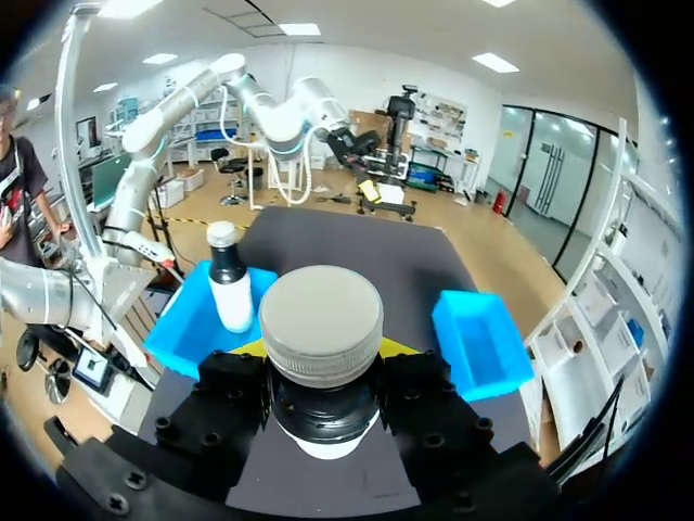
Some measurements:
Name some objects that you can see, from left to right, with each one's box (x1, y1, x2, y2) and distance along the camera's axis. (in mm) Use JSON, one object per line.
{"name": "blue plastic bin", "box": [144, 260, 278, 380], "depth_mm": 352}
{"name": "white storage bin", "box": [150, 180, 184, 209], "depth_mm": 2265}
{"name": "white storage bin", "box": [179, 168, 205, 193], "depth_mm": 2693}
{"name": "black office chair", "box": [210, 148, 247, 205], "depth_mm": 2377}
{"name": "white storage bin", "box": [310, 156, 325, 170], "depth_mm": 4020}
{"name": "cardboard box", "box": [350, 110, 412, 154], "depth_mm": 3570}
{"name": "blue plastic bin", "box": [432, 291, 534, 402], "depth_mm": 419}
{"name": "red fire extinguisher", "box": [492, 190, 506, 214], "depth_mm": 3511}

